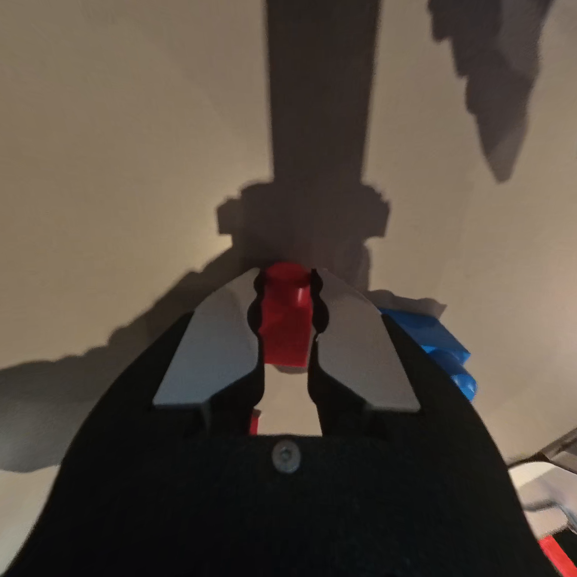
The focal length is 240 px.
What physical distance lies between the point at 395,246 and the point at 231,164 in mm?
106

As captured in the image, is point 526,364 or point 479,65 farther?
point 526,364

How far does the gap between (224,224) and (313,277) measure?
2.43 inches

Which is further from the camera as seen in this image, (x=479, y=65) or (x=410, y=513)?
(x=479, y=65)

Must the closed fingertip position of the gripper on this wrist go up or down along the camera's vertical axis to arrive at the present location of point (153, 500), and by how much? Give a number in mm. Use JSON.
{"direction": "down", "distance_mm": 47}

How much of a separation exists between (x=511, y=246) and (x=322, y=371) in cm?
16.0

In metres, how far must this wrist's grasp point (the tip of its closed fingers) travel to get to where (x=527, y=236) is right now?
0.148

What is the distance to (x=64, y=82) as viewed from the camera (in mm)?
113

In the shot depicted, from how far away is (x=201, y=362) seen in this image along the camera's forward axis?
0.073 meters

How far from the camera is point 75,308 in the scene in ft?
0.546

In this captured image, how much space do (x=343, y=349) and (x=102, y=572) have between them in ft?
0.216

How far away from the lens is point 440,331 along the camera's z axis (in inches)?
6.13

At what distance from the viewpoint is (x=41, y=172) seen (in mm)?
129

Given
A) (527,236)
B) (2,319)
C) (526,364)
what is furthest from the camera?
(526,364)

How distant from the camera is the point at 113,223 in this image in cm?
14.2

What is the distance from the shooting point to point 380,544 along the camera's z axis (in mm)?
39

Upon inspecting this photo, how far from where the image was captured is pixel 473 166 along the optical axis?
13.1 centimetres

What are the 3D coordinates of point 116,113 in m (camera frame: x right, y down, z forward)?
(-0.084, -0.085, 0.118)

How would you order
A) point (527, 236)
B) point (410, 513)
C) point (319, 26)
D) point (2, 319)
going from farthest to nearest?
1. point (2, 319)
2. point (527, 236)
3. point (319, 26)
4. point (410, 513)

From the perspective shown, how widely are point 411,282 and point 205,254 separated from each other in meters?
0.135

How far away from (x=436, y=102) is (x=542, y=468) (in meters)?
0.361

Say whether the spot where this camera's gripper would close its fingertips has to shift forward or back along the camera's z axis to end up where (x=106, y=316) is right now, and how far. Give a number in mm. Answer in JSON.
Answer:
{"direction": "forward", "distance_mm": 26}

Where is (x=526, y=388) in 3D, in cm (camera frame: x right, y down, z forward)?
(20.2, 8.5, 20.6)

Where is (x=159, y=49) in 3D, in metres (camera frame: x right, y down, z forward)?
(-0.058, -0.107, 0.108)

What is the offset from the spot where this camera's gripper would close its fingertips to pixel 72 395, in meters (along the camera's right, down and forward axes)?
(-0.180, 0.098, 0.059)

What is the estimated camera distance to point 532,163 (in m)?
0.130

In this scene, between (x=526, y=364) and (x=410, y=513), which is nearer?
(x=410, y=513)
